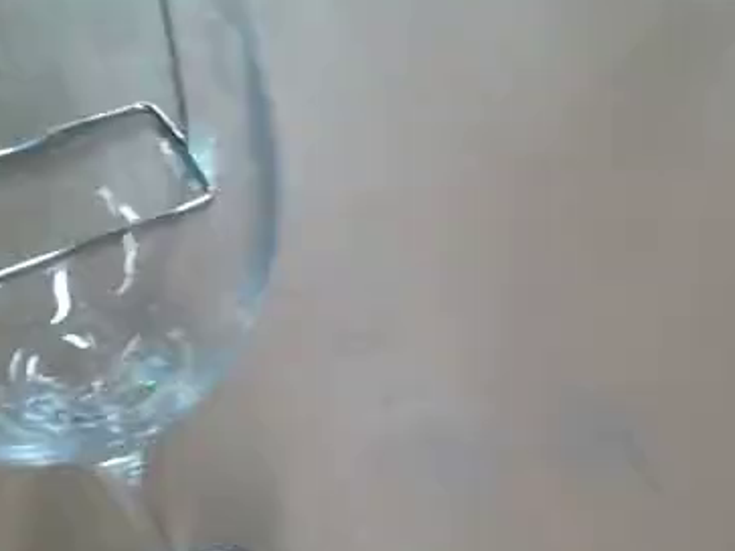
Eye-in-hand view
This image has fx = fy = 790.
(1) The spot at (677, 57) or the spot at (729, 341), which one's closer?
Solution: The spot at (729, 341).
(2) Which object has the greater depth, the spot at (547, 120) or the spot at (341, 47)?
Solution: The spot at (341, 47).
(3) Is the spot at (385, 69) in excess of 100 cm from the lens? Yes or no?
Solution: No.
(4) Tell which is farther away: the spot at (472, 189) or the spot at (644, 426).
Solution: The spot at (472, 189).
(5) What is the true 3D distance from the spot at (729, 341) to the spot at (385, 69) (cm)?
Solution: 32 cm.
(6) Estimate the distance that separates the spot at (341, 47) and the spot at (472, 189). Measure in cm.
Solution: 22 cm.
